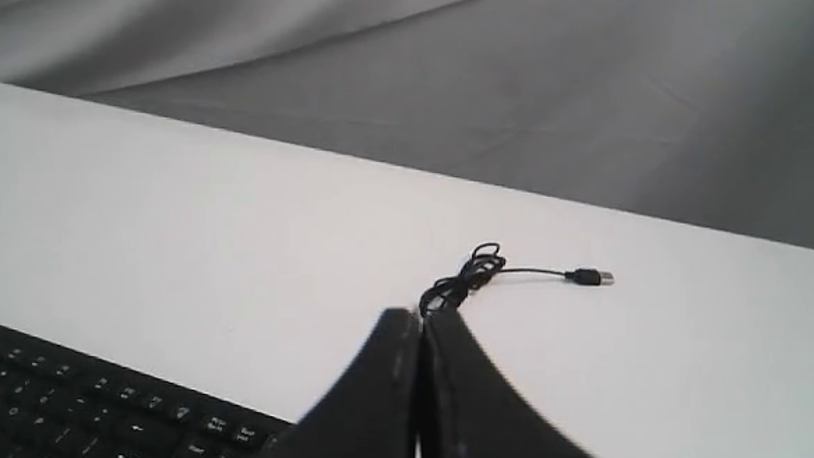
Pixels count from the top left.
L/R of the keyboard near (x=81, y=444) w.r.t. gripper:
left
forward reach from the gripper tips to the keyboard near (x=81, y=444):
20.6 centimetres
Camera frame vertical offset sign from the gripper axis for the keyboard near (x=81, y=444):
down
